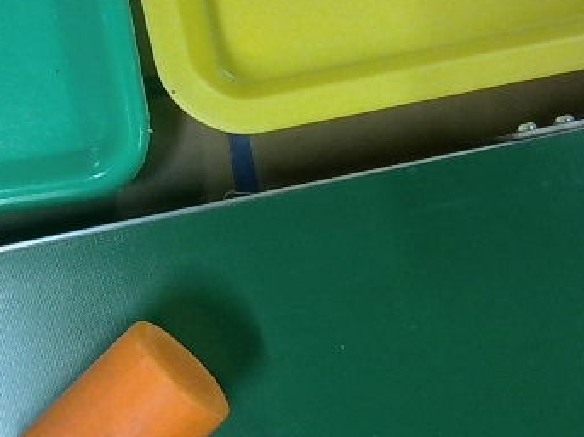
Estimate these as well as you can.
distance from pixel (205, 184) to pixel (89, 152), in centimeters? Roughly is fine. I get 5 centimeters.
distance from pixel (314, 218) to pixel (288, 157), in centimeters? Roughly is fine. I get 7 centimeters.
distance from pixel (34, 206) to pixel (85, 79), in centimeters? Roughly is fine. I get 6 centimeters.
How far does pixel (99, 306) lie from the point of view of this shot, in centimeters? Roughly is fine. 29 centimeters, roughly.
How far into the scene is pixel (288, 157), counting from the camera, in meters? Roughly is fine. Maybe 0.36 meters.
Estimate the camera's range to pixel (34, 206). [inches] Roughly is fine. I'd estimate 13 inches.
